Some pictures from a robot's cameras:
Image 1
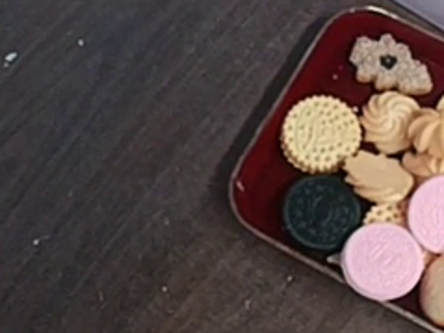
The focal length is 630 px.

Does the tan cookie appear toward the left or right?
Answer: Right
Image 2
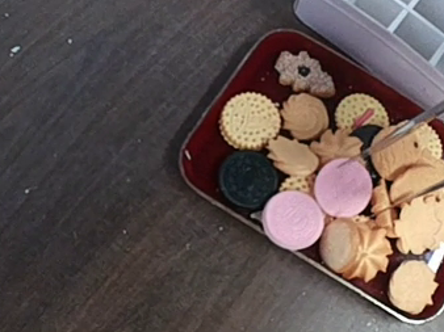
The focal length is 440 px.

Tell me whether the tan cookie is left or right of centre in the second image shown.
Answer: Right
